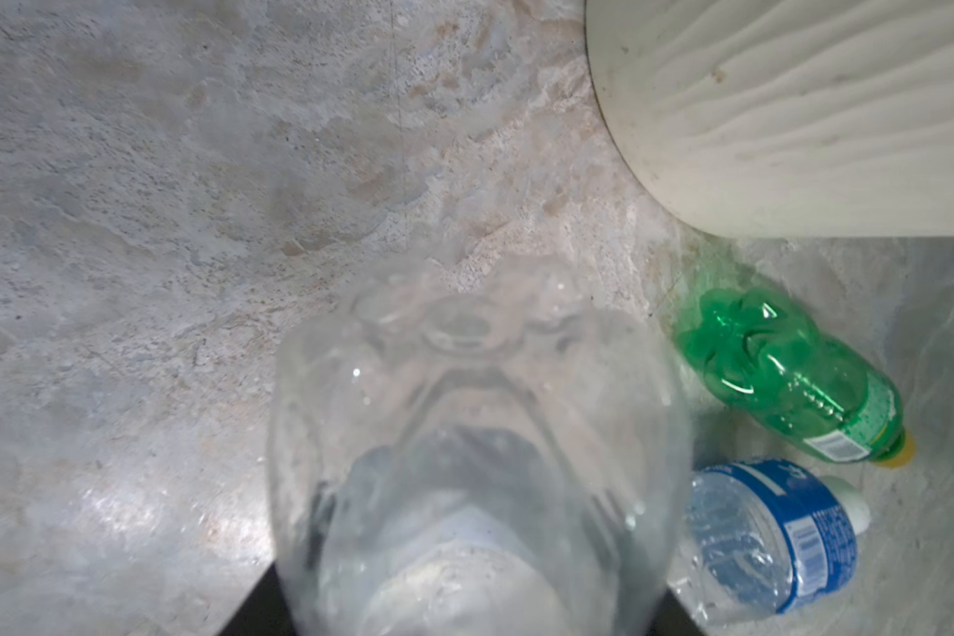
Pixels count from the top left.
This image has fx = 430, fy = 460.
Operator: How long is it, the green bottle at (x=770, y=364), in millimetres? Roughly is fine.
Robot: 156
Operator: Estimate how far from the lens the blue label at (x=804, y=507) is. (Unit: millimetres) Roughly is fine.
Robot: 211
Operator: please estimate depth for the green bottle at (x=770, y=364)
(Unit: millimetres) Roughly is fine.
Robot: 220
Operator: Distance of the yellow cap at (x=902, y=457) from the lens, in millimetres? Roughly is fine.
Robot: 253
